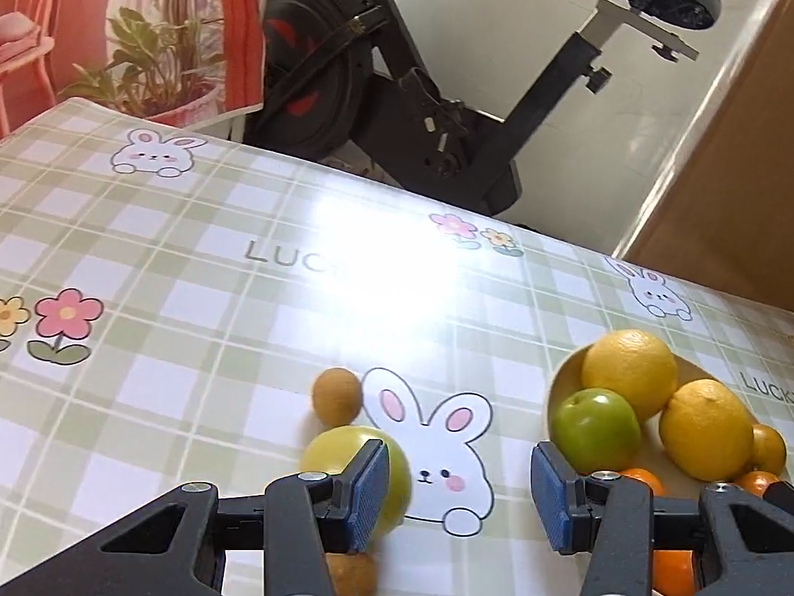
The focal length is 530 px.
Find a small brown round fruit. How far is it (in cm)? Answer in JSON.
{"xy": [335, 394], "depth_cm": 23.6}
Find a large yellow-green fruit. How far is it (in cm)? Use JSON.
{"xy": [328, 454], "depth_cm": 18.3}
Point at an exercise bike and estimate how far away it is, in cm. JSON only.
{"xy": [328, 14], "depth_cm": 95.9}
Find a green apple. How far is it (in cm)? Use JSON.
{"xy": [595, 429], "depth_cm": 25.2}
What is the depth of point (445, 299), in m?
0.352
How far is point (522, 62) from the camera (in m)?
1.181
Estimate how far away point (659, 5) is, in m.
0.731
